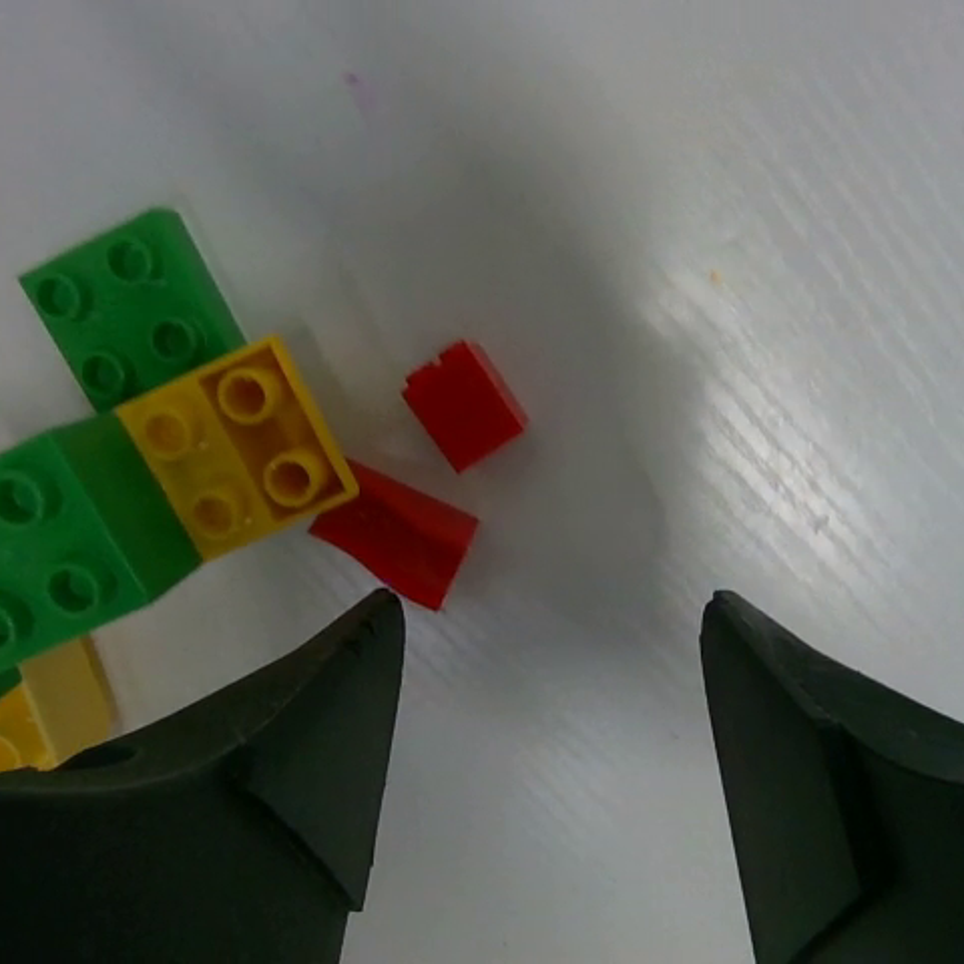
If the small red lego at (460, 400) slid steadily leftward across the picture while the green lego at (135, 312) stayed put, would their side-to-side gap shrink at first? Yes
Along the camera's left-right direction, which way would the yellow lego at (242, 452) have to move to get closer to the small red lego at (460, 400): left or right? Right
Which way should the yellow lego at (242, 452) slide to reach the nearer side edge of the photo, right or left? Left
Which side edge, left or right, would the green lego at (135, 312) leave the frame through if it took the shortest horizontal path out? Left
